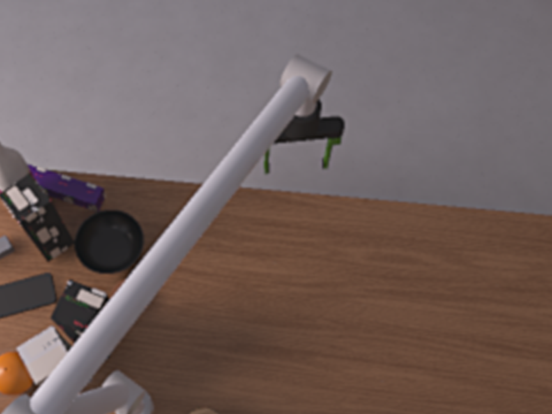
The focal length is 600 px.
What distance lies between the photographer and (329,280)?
1226 millimetres

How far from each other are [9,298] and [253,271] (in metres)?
0.502

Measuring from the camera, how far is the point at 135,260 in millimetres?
1165

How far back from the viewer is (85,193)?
122.4 centimetres

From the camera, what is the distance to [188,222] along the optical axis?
76.1cm

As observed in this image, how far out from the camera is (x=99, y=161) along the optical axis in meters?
1.994

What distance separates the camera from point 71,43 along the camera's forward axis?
221.1 centimetres

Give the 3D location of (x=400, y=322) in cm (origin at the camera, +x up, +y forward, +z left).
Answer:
(-22.4, 120.1, -23.3)

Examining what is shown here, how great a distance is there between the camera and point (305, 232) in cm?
126.8

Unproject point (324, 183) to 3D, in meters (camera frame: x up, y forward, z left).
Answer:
(0.075, 2.026, -0.151)

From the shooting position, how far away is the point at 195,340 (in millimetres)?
1145
